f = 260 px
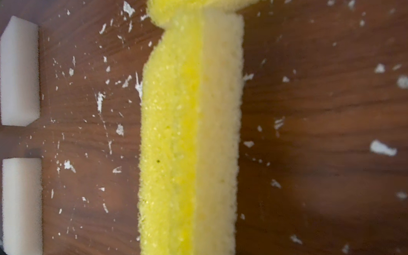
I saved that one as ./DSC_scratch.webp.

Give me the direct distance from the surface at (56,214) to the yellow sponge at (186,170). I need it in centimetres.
25.1

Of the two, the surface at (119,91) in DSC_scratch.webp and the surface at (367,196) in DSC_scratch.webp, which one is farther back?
surface at (119,91) in DSC_scratch.webp

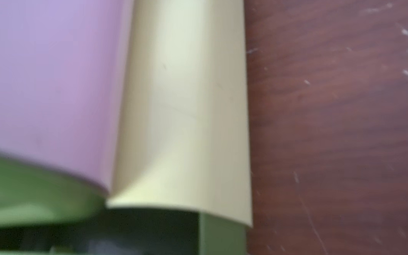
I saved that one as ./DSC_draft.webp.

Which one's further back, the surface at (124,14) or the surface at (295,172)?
surface at (295,172)

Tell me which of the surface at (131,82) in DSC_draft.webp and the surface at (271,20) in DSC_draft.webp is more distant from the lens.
surface at (271,20) in DSC_draft.webp

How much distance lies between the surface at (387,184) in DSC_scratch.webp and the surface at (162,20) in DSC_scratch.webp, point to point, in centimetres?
12.5

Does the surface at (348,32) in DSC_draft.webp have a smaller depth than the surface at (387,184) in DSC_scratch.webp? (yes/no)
no

